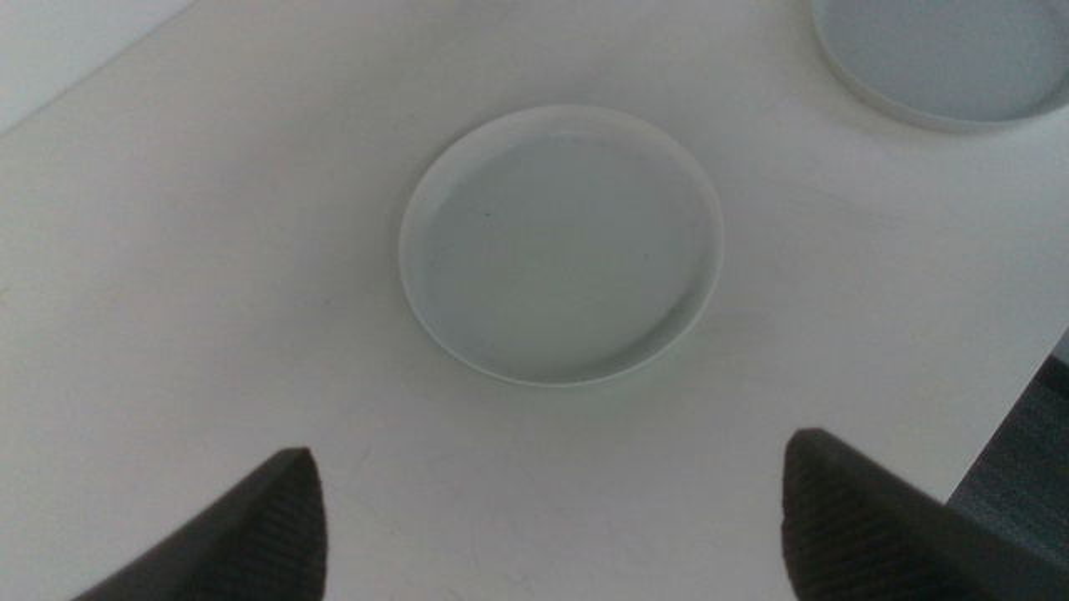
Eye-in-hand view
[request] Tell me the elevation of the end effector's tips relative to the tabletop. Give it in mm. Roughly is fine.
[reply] 269mm
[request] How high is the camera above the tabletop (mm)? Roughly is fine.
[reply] 387mm
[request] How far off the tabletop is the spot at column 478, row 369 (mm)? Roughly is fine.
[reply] 17mm
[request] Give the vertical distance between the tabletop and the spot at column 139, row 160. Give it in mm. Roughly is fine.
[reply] 0mm
